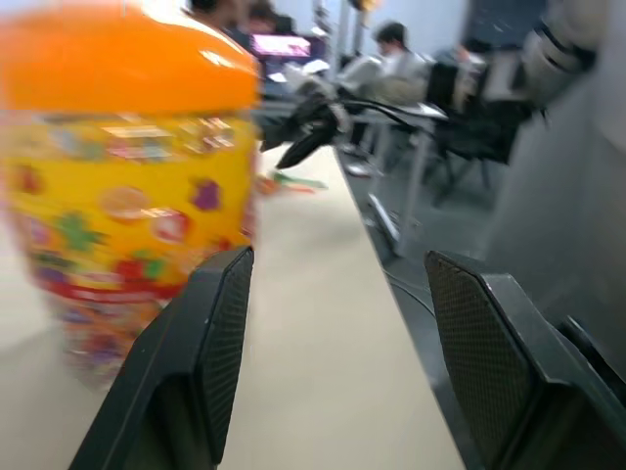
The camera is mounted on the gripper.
Query: Need the closer of the spot at (228, 182) and the spot at (208, 331) to the camera.
Result: spot at (208, 331)
Query: What distance separates the spot at (91, 305) from the camera? (Unit: millimetres)
Result: 189
Query: I wonder if the spot at (214, 209) is further away from the camera than the spot at (235, 330).
Result: Yes.
Query: I want to know how far the spot at (239, 50) is from the camera. (Unit: millimetres)
Result: 181
Query: What distance separates the spot at (491, 341) from the camera? (Unit: millimetres)
Result: 68
Query: Tell me how far it is between the spot at (239, 50) and the spot at (235, 330). (Unit: millimetres)
Result: 148
